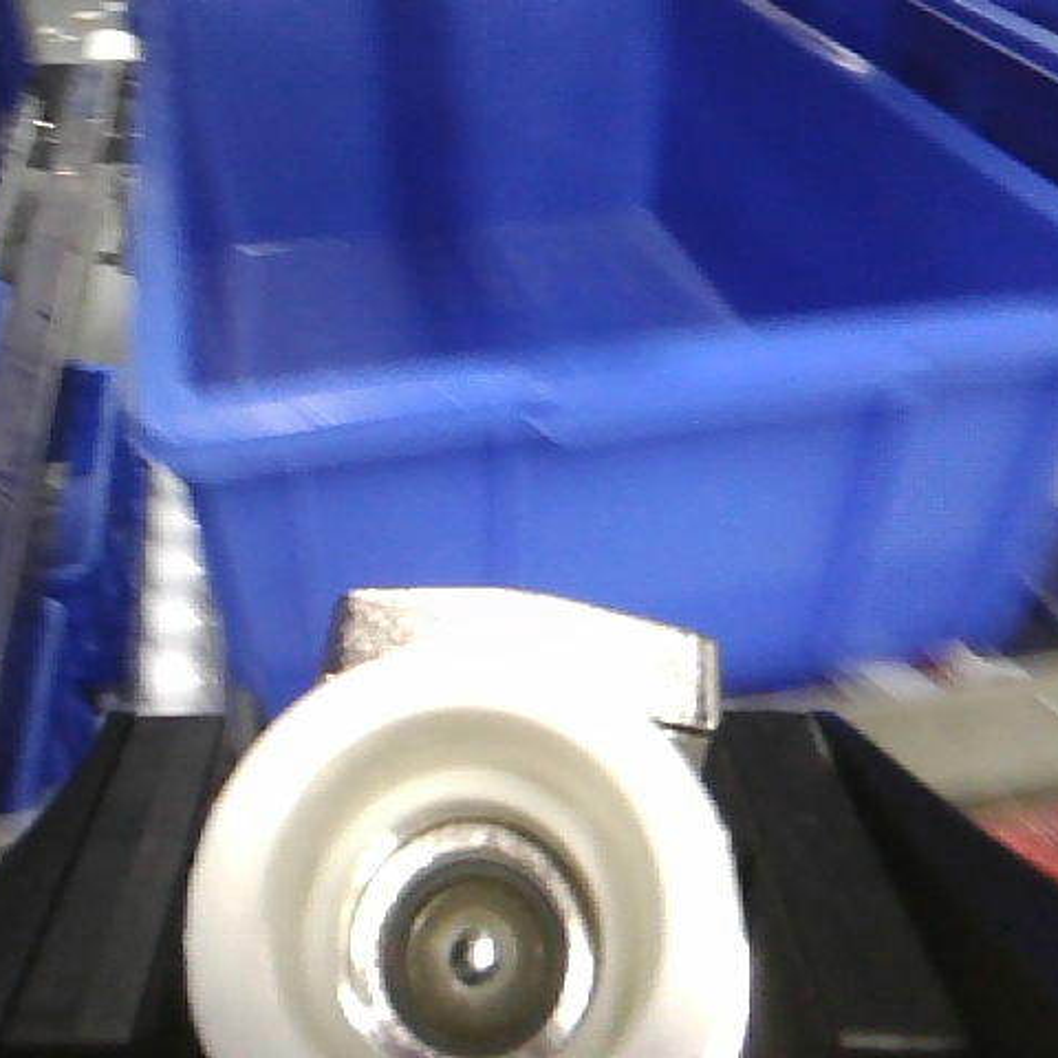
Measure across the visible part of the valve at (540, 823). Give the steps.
True size ≈ 4.3 cm
Endpoints: (208, 823), (721, 823)
Apparent size = 721 − 208 = 513 px
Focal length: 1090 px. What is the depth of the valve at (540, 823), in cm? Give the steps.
Distance = focal length × true size ÷ apparent size = 1090 × 4.3 ÷ 513 = 9.1 cm
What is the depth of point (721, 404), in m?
0.35
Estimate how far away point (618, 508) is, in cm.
35.8
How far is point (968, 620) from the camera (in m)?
0.45
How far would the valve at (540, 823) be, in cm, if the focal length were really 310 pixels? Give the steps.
Distance = focal length × true size ÷ apparent size = 310 × 4.3 ÷ 513 = 2.6 cm
